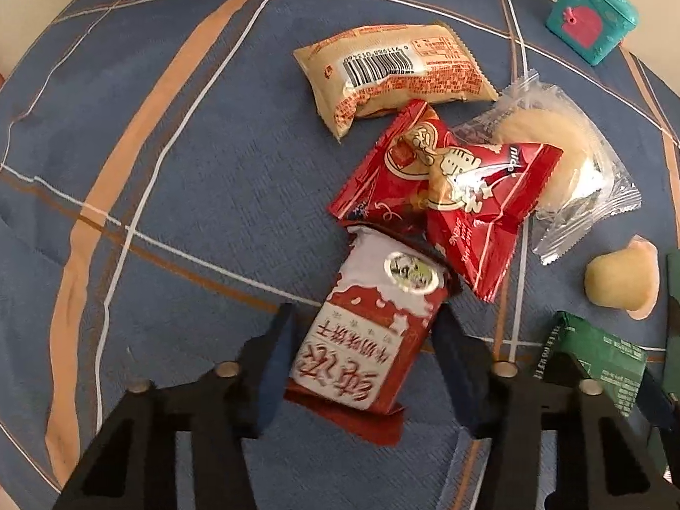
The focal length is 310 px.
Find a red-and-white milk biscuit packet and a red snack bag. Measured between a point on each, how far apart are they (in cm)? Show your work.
Red-and-white milk biscuit packet: pixel (364, 334), depth ≈ 10.2 cm
Red snack bag: pixel (444, 192), depth ≈ 10.2 cm
Gap in the image plane ≈ 5.6 cm
Depth gap = 10.2 − 10.2 = 0.0 cm
Straight-line distance = √(gap in the image plane² + depth gap²) = √(5.6² + 0.0²) = 5.6 cm
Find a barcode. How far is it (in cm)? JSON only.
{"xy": [392, 68], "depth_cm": 12.6}
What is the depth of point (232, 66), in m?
0.159
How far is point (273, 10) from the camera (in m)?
0.178
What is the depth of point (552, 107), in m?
0.121
